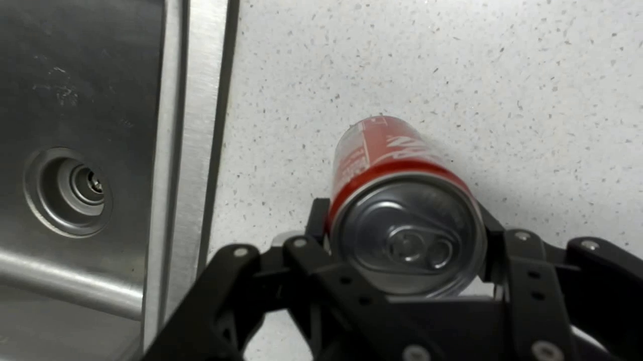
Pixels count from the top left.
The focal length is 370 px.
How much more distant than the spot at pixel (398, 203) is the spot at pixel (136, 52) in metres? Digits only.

0.242

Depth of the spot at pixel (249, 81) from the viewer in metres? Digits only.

0.252

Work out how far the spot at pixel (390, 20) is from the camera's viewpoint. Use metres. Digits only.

0.233

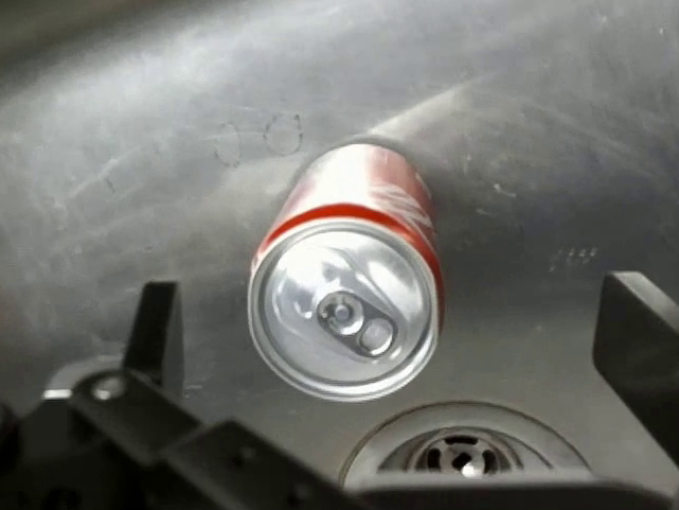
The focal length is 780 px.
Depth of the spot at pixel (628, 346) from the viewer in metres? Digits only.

0.157

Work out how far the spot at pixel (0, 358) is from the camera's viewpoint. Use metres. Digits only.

0.318

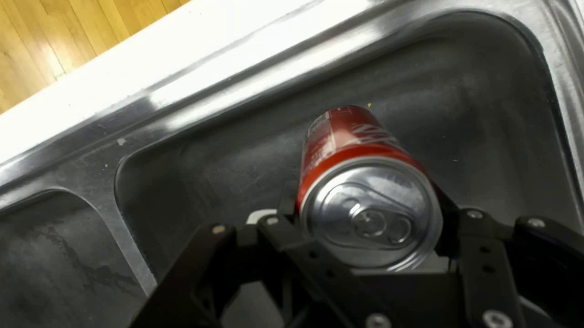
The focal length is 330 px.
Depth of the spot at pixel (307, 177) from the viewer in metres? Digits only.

0.143

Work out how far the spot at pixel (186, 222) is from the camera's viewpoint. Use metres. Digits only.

0.388

